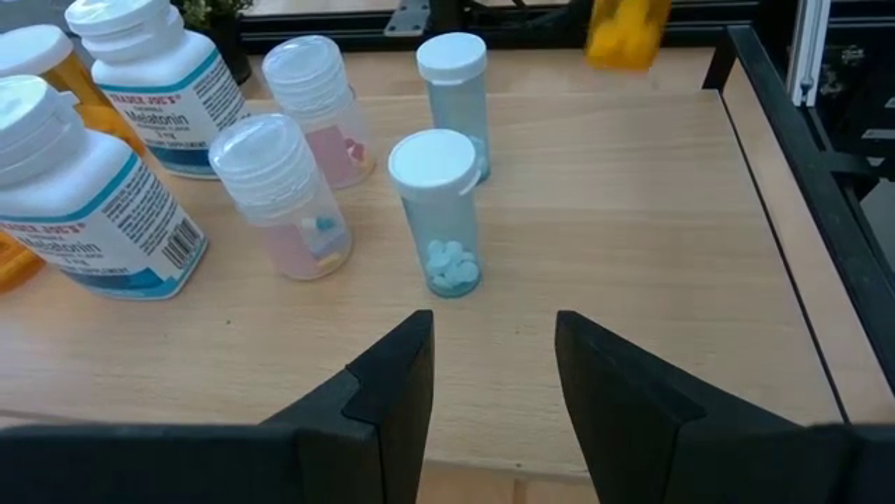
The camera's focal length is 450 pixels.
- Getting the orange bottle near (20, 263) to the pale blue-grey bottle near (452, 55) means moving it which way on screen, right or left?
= right
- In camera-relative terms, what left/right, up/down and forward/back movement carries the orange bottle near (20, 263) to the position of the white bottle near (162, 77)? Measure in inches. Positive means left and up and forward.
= -2.9, 3.1, -0.6
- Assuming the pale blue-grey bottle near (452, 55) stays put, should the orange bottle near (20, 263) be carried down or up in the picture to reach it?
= up
